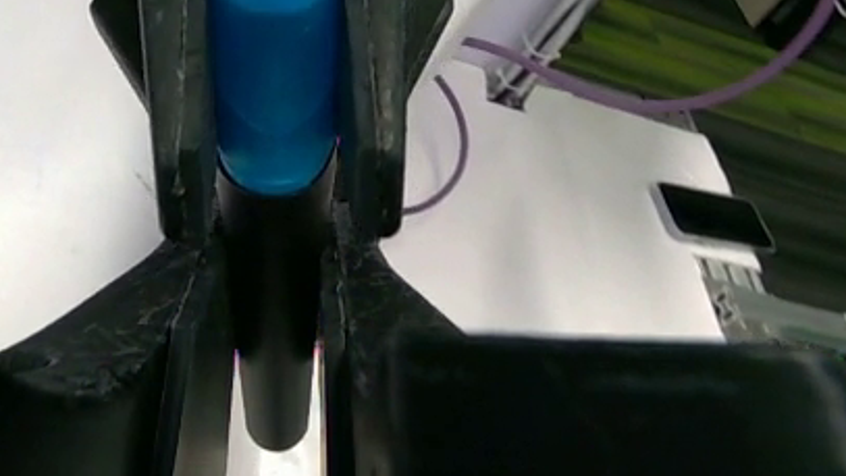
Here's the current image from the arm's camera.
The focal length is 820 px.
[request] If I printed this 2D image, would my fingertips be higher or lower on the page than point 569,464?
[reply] higher
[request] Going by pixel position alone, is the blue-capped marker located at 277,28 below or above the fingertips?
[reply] above
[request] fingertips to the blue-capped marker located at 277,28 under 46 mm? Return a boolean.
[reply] false
